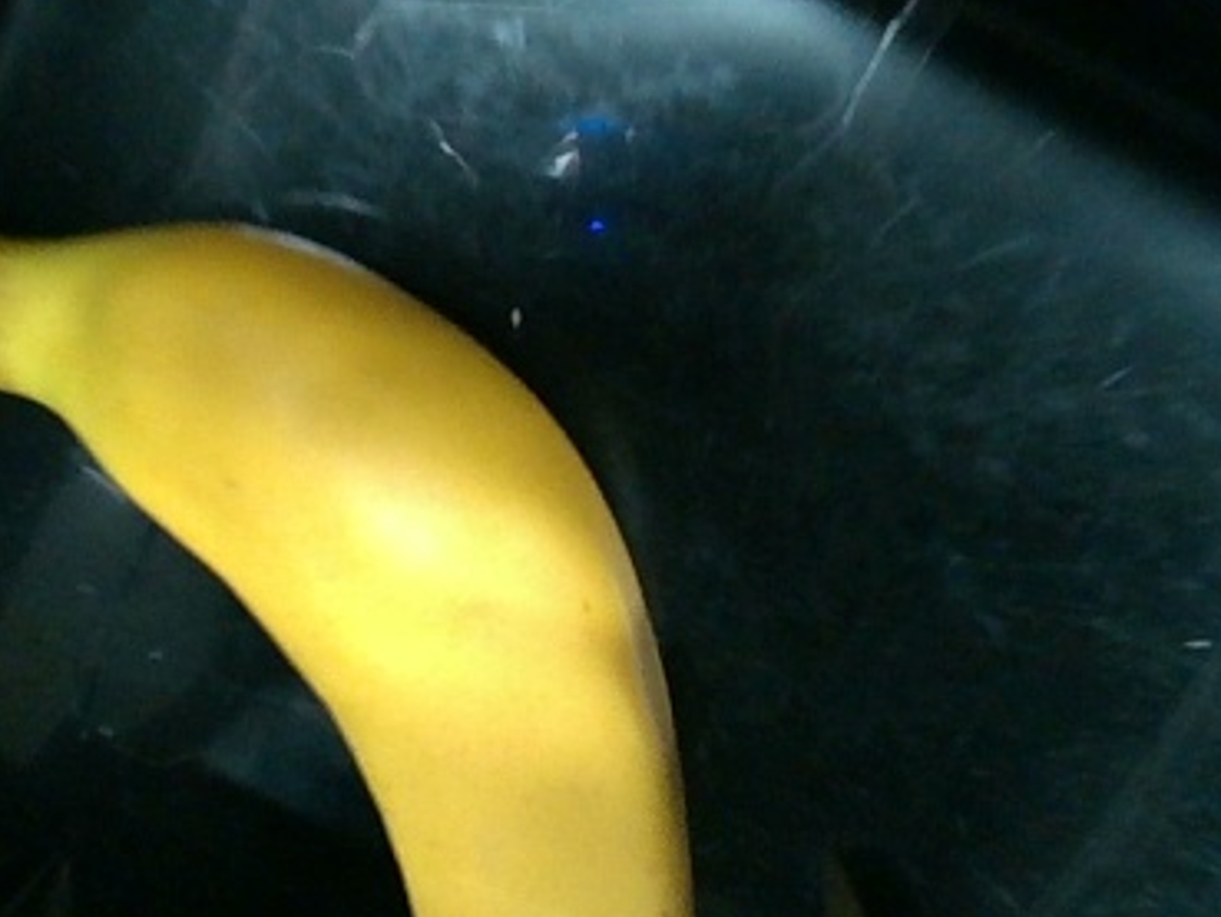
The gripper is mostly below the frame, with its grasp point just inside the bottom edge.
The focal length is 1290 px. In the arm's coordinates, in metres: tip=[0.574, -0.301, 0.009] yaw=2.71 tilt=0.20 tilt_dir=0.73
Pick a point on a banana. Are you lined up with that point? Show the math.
Banana: pixel (345, 458)
Spot straight below the gripper: (455, 876)
Gap right in the picture: about -0.005 m
Gap up in the picture: about 0.065 m
Picture right, in the arm's axes = (cos(yaw), sin(yaw)) = (cos(2.71), sin(2.71)) = (-0.908, 0.418)
Picture up, in the arm's axes = (-sin(yaw), cos(yaw)) = (-0.418, -0.908)
Move = gap right * picture right + gap up * picture up = -0.005 * (-0.908, 0.418) + 0.065 * (-0.418, -0.908) = (-0.023, -0.061) m
Target = tip + move = (0.574, -0.301) + (-0.023, -0.061) = (0.551, -0.362) m
Length of the move = sqrt((-0.023)^2 + (-0.061)^2) = 0.065 m
Lined up (within 0.02 m)? 0.065 >= 0.02, so no
